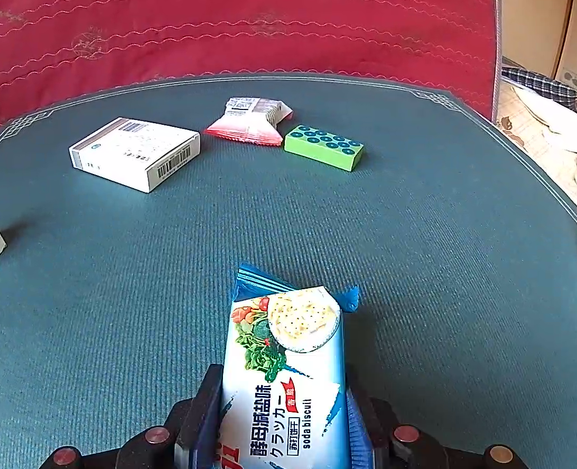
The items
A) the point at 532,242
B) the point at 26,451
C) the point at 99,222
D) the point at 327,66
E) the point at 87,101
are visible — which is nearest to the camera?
the point at 26,451

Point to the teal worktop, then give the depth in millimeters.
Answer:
[71, 339], 130 millimeters

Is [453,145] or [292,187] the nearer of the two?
[292,187]

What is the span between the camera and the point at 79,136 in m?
0.294

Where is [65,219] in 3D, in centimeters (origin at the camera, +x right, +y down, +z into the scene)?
(-15.9, -1.7, 19.5)

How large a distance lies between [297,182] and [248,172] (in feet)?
0.126

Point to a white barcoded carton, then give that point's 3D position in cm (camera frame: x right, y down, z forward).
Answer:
(135, 154), at (-11.2, -6.3, 21.9)

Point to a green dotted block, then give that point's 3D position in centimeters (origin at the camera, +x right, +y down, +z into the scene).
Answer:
(325, 146), at (2.9, -7.1, 25.6)

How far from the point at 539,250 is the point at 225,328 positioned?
257 millimetres

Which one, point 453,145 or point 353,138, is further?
point 453,145

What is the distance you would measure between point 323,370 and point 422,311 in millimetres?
87

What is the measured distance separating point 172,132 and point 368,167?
16.4 cm

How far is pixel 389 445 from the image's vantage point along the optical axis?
0.069 metres

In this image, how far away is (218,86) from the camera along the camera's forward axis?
40.0 centimetres

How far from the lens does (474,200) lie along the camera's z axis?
256 millimetres

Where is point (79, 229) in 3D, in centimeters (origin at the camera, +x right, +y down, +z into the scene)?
(-14.1, -0.9, 18.9)

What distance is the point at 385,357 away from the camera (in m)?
0.141

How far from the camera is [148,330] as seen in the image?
14.0cm

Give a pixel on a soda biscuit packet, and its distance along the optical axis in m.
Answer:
(288,392), 0.096 m

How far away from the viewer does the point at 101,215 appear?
0.199 meters

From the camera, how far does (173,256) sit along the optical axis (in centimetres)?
17.6
